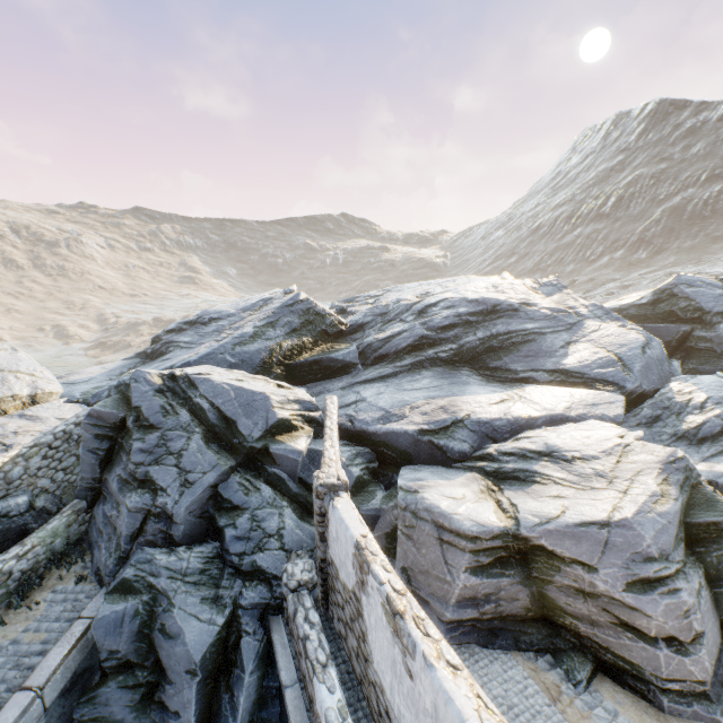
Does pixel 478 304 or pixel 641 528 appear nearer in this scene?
pixel 641 528

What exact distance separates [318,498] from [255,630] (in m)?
3.44

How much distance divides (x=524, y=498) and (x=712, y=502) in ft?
12.9

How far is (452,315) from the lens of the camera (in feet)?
56.5

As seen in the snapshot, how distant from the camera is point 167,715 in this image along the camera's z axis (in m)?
7.48

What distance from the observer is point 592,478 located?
8148 millimetres

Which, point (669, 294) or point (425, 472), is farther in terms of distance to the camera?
point (669, 294)

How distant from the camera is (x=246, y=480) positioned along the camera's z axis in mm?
9688

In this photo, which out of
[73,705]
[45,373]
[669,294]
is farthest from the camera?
[669,294]

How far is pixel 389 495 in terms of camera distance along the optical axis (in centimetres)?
1077

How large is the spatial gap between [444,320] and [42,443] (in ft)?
50.5

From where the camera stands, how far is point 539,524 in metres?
7.25

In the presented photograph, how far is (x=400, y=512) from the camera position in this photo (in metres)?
9.15

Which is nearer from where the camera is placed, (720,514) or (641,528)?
(641,528)

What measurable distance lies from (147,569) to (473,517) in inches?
291

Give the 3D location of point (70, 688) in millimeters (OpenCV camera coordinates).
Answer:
(-5963, 6704, 7410)

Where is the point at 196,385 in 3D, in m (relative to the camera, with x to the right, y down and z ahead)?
(-5.01, 0.74, 10.95)

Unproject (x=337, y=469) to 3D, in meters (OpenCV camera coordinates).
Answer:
(-0.54, 2.42, 8.09)

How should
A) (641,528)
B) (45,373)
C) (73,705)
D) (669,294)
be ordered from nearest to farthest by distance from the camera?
(641,528)
(73,705)
(45,373)
(669,294)

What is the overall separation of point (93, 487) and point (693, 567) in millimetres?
15129

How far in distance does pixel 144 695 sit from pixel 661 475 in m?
11.9

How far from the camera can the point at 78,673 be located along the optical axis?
7.62 meters

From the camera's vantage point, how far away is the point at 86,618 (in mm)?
8047
